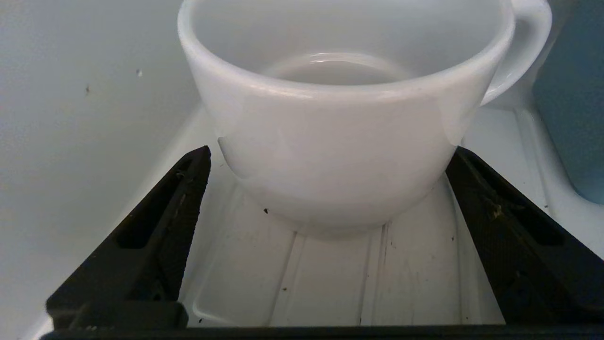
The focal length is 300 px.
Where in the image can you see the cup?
(337,137)

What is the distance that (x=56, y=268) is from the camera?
145 mm
